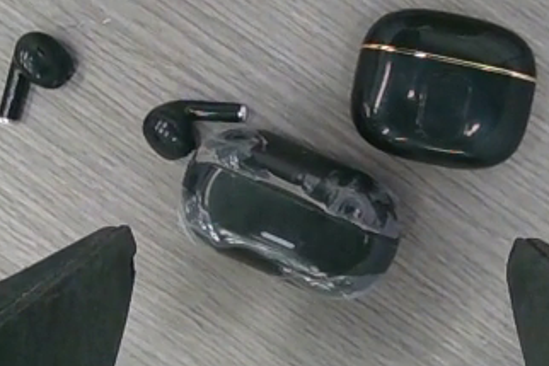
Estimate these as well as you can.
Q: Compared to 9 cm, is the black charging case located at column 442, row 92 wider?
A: No.
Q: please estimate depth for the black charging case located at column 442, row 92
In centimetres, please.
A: 18.9
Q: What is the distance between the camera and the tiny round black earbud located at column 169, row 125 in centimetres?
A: 20.4
